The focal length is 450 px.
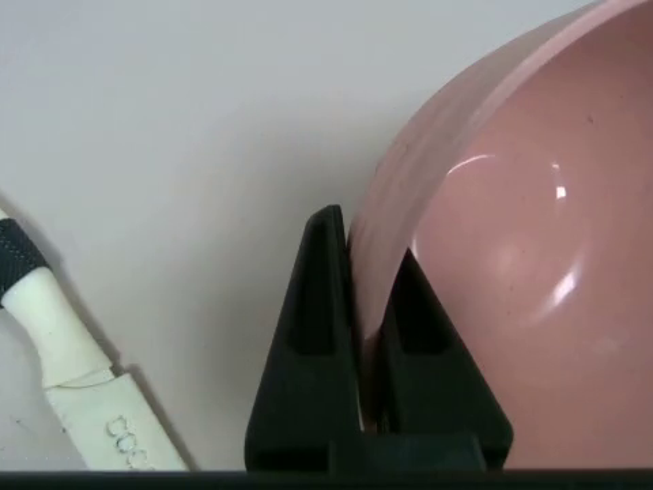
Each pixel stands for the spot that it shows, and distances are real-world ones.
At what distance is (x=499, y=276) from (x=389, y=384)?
0.316 ft

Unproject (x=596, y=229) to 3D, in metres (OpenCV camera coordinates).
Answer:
(0.093, -0.005, 0.154)

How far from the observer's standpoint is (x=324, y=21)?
26.8 cm

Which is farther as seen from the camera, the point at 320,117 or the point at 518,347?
the point at 320,117

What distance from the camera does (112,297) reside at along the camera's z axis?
193mm

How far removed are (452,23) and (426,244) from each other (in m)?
0.207

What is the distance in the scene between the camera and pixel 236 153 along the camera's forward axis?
0.228 meters

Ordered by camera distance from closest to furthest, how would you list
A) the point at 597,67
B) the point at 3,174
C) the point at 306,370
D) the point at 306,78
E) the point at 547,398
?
the point at 306,370
the point at 597,67
the point at 547,398
the point at 3,174
the point at 306,78

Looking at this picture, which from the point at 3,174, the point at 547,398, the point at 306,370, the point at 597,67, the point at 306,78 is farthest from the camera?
the point at 306,78

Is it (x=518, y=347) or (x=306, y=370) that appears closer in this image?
(x=306, y=370)

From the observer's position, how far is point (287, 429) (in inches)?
2.62

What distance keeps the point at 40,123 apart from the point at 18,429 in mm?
140

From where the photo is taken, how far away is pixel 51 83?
0.222 m

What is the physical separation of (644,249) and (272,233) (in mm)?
149

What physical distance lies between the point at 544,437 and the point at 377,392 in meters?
0.094

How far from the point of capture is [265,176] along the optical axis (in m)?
0.227

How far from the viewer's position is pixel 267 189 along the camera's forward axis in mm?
224

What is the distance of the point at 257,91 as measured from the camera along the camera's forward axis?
0.795ft

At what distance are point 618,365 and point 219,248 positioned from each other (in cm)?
16.6

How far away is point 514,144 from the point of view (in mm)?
142

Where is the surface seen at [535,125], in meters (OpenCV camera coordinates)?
(0.064, -0.037, 0.138)

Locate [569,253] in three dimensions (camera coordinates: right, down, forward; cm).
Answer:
(8.5, 0.3, 15.7)
